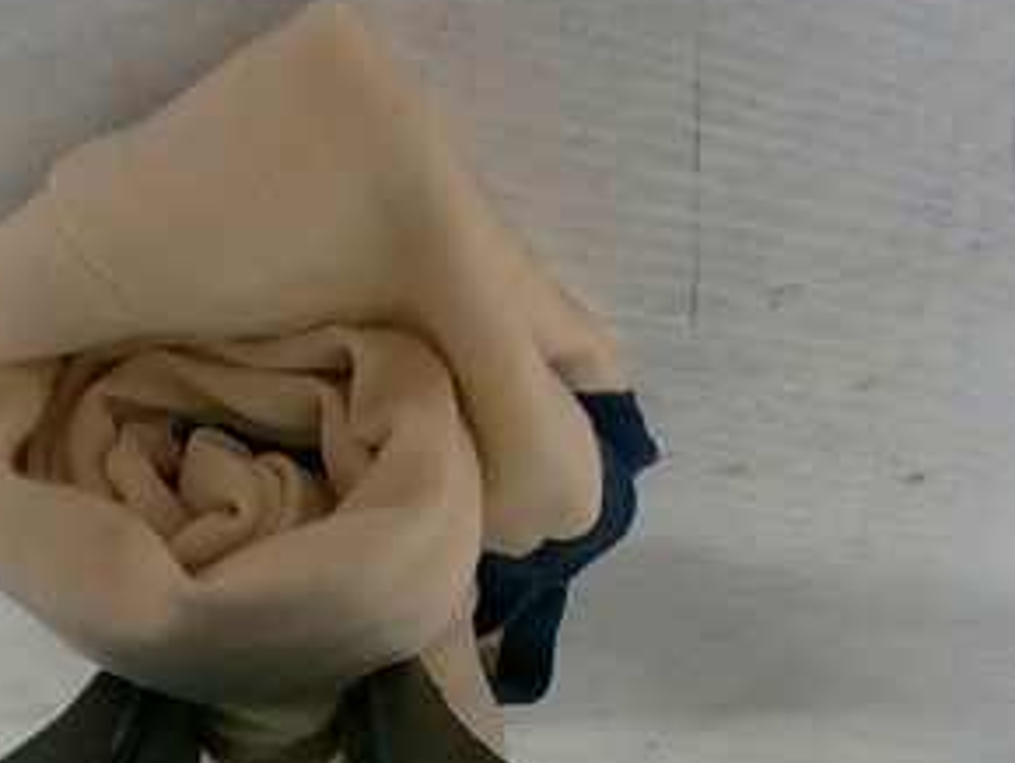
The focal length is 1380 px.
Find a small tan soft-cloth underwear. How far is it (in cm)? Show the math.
Position in the image: (232, 400)
Endpoints: (63, 634), (520, 243)
Size in the image = √((520 − 63)² + (634 − 243)²) = 601 px
Actual size ≈ 5.0 cm
Depth = focal length × actual size / size in the image = 1380 × 5.0 / 601 = 11.5 cm
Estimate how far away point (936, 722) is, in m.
0.241
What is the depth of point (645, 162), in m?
0.114
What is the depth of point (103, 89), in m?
0.103
